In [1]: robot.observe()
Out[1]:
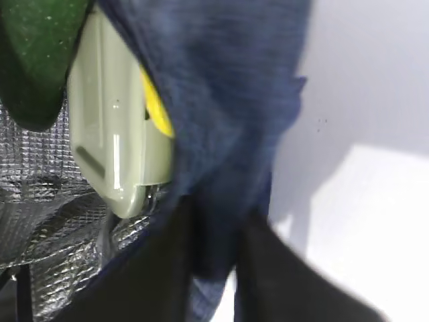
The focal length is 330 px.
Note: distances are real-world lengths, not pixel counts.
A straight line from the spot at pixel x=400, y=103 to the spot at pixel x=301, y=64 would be 44 millimeters long.
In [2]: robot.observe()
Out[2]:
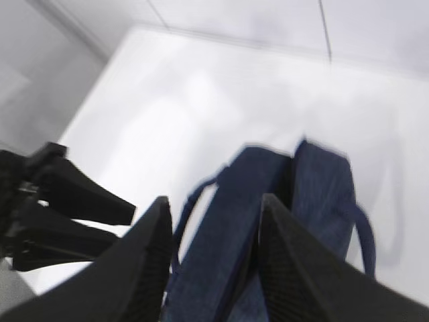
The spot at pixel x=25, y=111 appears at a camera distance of 1112 millimeters.
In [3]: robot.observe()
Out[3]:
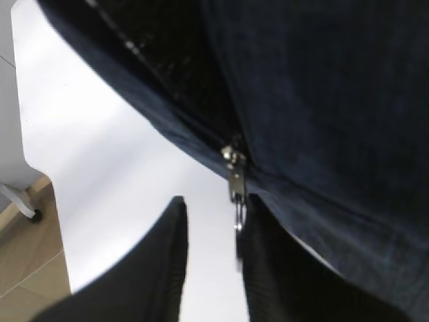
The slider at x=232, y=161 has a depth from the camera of 90 millimeters.
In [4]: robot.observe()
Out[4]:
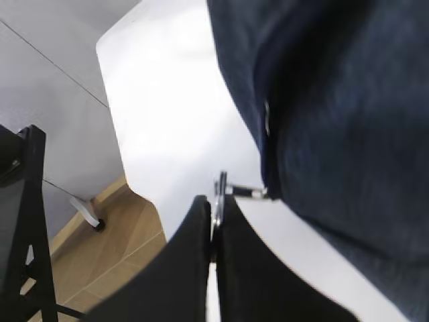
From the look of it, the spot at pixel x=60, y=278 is 1503 millimeters from the camera.
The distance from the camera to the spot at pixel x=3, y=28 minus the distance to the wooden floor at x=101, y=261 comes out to -380 millimeters.
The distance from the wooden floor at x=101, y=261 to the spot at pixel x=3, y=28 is 954 millimeters.
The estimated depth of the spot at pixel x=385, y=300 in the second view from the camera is 62 millimeters.
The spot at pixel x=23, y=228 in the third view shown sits 1433 millimeters from the camera.
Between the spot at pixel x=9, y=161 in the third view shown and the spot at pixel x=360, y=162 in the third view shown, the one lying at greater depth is the spot at pixel x=9, y=161 in the third view shown.
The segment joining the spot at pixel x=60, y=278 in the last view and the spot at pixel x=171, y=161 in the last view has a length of 1452 millimeters.
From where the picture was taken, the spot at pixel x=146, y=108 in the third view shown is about 87 millimeters away.
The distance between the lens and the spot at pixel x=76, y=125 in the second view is 689 millimeters.
